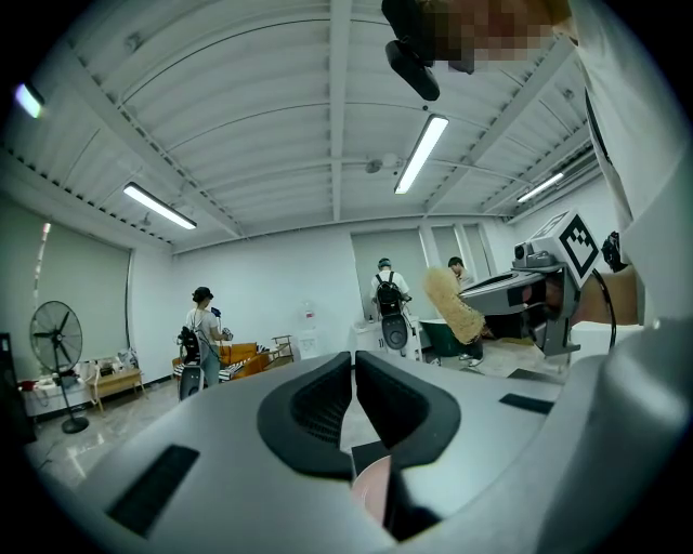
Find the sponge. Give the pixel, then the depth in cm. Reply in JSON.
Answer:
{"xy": [455, 305], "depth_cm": 15.1}

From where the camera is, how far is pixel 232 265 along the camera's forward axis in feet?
8.70

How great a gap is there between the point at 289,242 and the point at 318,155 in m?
1.67

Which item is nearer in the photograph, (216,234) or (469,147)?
(469,147)

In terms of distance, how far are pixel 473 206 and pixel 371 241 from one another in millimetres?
2703

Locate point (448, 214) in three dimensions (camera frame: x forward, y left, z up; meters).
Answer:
(3.370, -2.379, 1.376)

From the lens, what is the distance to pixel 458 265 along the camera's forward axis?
6.840 ft

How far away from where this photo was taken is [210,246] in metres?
2.66

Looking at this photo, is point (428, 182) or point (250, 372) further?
point (428, 182)

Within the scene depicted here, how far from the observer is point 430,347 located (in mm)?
2637

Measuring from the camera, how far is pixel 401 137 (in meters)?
1.44

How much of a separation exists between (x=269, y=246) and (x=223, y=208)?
40.07 inches

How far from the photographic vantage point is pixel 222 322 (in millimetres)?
2438

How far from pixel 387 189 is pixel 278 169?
64.97 inches

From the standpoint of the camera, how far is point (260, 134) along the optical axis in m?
1.15

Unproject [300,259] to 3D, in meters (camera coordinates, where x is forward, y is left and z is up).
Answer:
(2.828, 0.839, 0.248)

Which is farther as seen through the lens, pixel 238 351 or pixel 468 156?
pixel 238 351

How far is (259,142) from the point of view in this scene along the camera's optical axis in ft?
4.01
